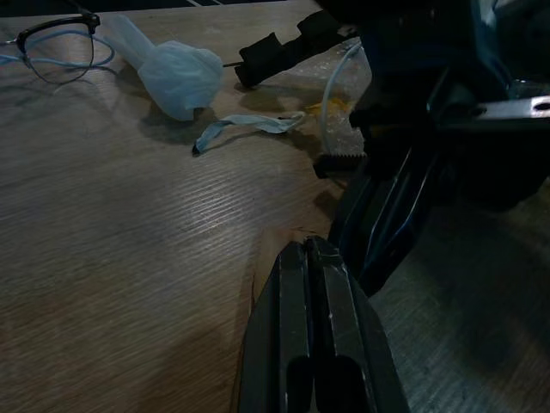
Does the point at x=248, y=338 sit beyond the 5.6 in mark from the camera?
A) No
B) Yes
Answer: A
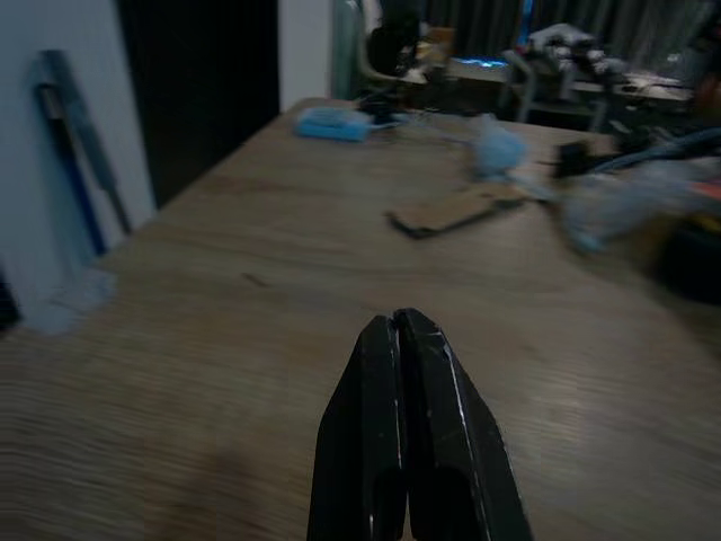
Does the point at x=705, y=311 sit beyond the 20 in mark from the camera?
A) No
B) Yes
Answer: A
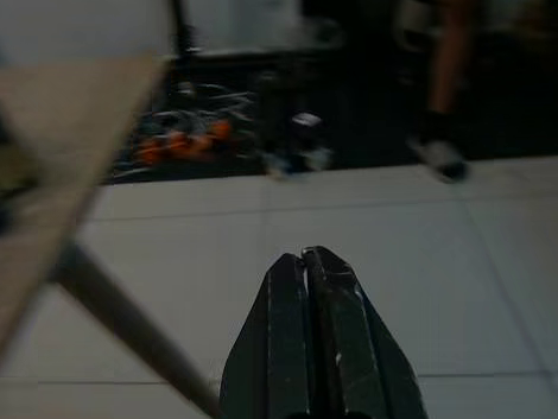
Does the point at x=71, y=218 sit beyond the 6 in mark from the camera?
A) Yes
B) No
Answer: A
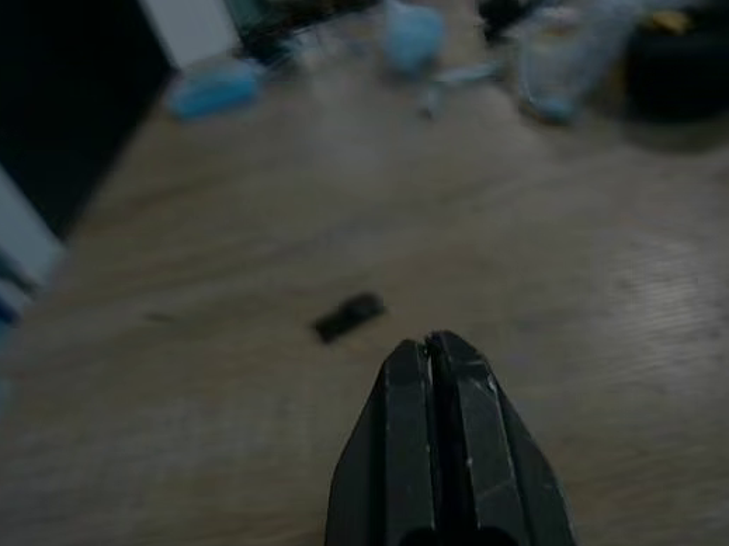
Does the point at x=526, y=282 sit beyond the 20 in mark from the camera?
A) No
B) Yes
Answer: A
